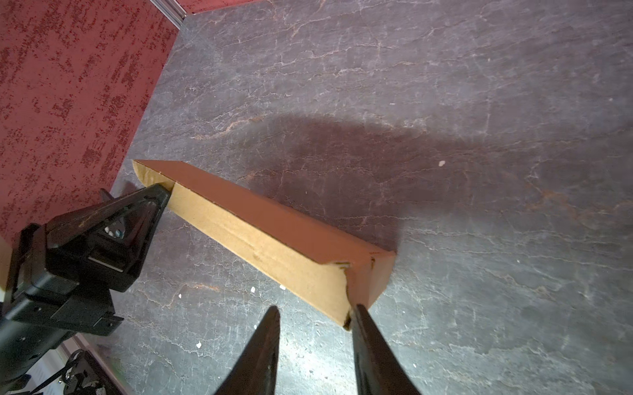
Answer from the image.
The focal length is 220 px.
Can you tell if the spot at pixel [94, 239] is closer to the camera than the spot at pixel [467, 36]?

yes

Is the spot at pixel [542, 376] farther from the camera than the spot at pixel [235, 27]?

no

At what distance from the camera does the spot at pixel [447, 17] appear? A rough figure will do.

30 cm

From the spot at pixel [94, 239], how far is the spot at pixel [467, 36]? A rough figure will do.

44 cm

